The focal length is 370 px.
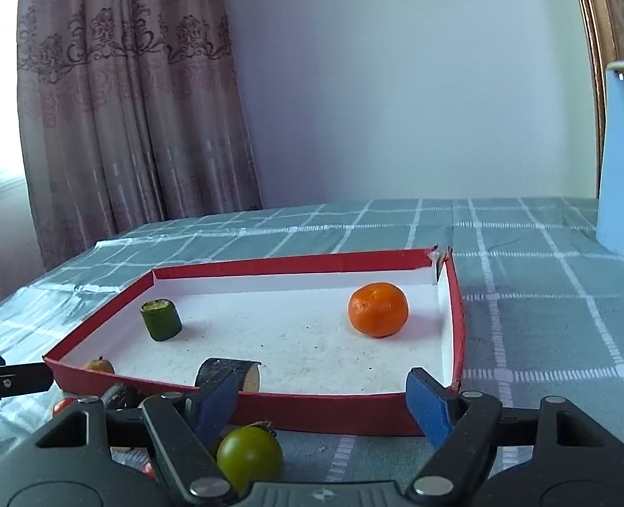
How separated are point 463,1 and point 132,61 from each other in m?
1.016

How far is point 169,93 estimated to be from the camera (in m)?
1.113

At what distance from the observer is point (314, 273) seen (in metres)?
0.369

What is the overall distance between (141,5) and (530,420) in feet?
4.561

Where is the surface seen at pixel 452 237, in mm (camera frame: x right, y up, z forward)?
(176, 22, 460)

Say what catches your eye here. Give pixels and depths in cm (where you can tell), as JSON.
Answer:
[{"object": "small brownish fruit", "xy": [99, 365]}, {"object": "orange mandarin", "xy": [378, 309], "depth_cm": 26.8}, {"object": "green cucumber stub", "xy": [161, 319], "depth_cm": 31.9}, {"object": "dark-skinned eggplant slice", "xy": [230, 371]}, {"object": "green tomato", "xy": [249, 457], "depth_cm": 15.6}]

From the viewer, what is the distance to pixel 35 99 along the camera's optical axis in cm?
80.4

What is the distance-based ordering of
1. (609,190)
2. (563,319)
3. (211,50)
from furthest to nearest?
(211,50) → (609,190) → (563,319)

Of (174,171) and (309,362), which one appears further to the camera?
(174,171)

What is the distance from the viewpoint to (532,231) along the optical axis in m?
0.440

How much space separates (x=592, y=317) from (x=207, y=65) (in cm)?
144.3

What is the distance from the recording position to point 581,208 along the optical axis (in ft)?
1.685

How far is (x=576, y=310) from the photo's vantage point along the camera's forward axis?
26.0cm

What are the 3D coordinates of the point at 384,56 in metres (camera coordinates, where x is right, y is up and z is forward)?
(0.221, 0.618, 1.063)

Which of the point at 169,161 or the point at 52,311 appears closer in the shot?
the point at 52,311

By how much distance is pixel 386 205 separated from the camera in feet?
2.141

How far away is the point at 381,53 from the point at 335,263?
96.9 centimetres

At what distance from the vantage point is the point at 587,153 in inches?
32.09
